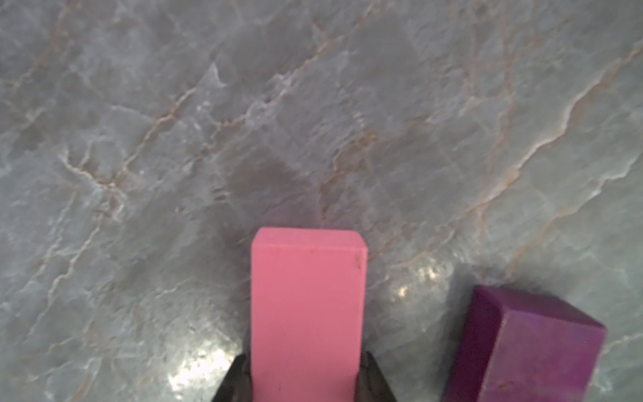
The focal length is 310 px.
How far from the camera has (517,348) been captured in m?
0.085

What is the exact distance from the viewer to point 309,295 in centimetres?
7.6

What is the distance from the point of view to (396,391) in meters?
0.102

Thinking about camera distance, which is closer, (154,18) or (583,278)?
(154,18)

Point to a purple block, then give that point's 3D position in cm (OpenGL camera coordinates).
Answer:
(516, 389), at (5.2, -4.7, -8.7)

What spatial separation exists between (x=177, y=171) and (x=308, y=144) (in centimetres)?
3.8

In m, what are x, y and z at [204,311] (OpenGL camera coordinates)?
(-0.036, -0.032, -0.092)

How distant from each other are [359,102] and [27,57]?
3.56 inches

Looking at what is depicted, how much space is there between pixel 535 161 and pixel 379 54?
52mm

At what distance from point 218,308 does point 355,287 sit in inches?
1.74

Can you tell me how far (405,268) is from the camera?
0.310 feet

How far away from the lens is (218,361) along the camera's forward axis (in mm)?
95

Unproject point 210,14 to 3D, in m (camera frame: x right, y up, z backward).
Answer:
(-0.029, 0.045, -0.078)

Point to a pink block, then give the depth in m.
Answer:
(306, 346), 0.079 m

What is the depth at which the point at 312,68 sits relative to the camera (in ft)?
0.271

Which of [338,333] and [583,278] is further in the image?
[583,278]

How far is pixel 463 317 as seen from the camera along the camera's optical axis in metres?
0.099

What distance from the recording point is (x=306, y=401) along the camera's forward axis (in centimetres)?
8.2
